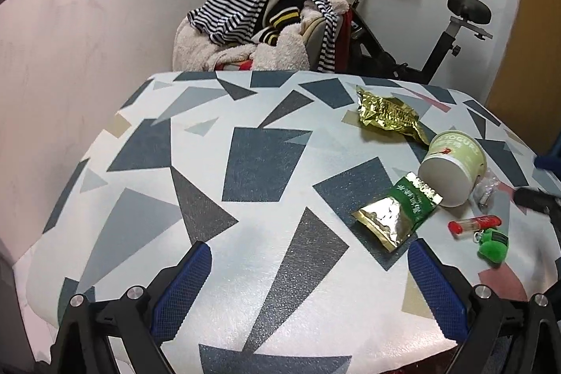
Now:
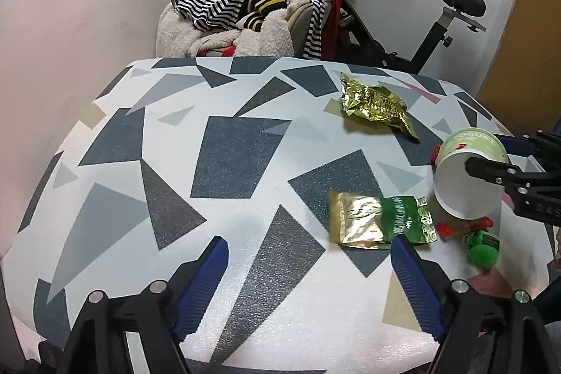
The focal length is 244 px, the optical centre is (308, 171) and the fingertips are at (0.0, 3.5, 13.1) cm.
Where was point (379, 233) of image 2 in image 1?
[398, 231]
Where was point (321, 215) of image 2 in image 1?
[344, 216]
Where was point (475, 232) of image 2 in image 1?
[484, 230]
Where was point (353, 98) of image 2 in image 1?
[369, 109]
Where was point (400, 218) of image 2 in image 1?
[416, 218]
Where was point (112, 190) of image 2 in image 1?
[144, 195]
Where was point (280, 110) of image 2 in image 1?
[301, 122]
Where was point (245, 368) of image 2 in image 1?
[276, 355]
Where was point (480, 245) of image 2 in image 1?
[490, 241]
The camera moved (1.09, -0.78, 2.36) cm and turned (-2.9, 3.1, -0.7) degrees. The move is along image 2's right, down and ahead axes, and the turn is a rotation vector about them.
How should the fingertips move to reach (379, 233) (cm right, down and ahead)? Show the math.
In image 1: (398, 231)
Lens distortion: too large to triangulate
Depth by eye ≈ 21.1 cm
Right of the camera ≈ 6.6 cm
Down from the camera ≈ 5.6 cm
From the fingertips = (right, down, depth) - fingertips = (6.6, 5.6, 21.1) - (0.0, 3.5, 13.1) = (6.6, 2.1, 8.0) cm
Between the fingers? no
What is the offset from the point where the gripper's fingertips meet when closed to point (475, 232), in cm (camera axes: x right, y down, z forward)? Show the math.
In image 1: (484, 230)
Lens distortion: too large to triangulate
Depth by eye ≈ 22.1 cm
Right of the camera ≈ 18.9 cm
Down from the camera ≈ 6.9 cm
From the fingertips = (right, down, depth) - fingertips = (18.9, 6.9, 22.1) - (0.0, 3.5, 13.1) = (18.9, 3.4, 9.0) cm
Between the fingers? no
